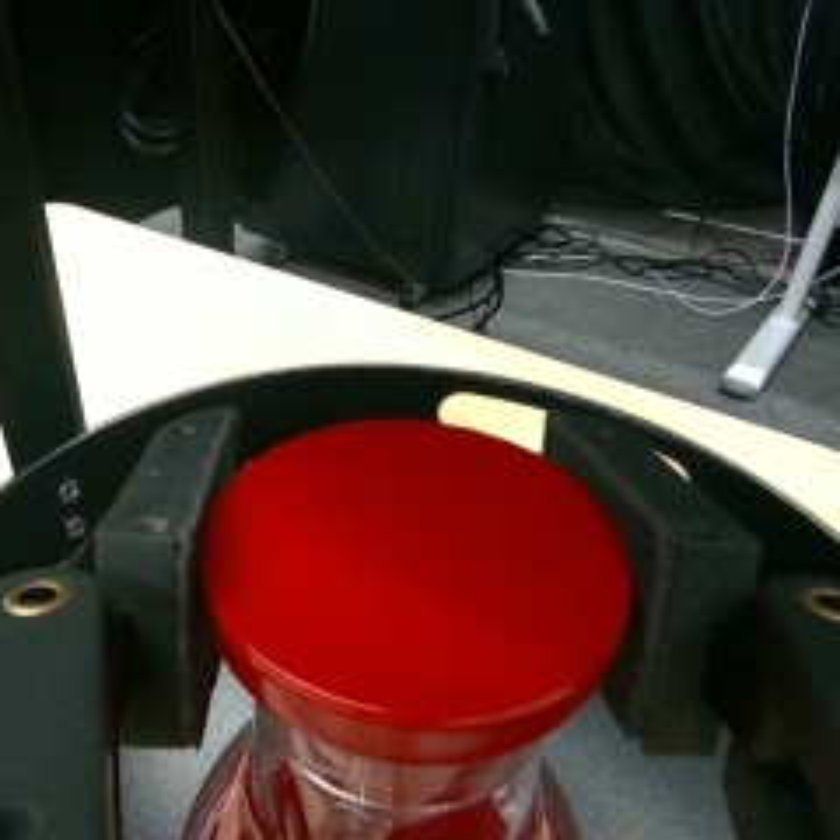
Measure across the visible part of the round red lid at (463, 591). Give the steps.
Actual size ≈ 4.0 cm
Opposite edges: (208, 591), (628, 591)
Size in the image = 628 - 208 = 420 px
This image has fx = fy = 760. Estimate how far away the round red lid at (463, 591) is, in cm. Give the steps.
Depth = focal length · actual size / size in the image = 760 · 4.0 / 420 = 7.2 cm
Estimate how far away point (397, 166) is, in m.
1.545
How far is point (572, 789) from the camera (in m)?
0.189
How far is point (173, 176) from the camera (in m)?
1.780
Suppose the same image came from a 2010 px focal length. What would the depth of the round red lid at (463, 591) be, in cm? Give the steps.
Depth = focal length · actual size / size in the image = 2010 · 4.0 / 420 = 19.1 cm
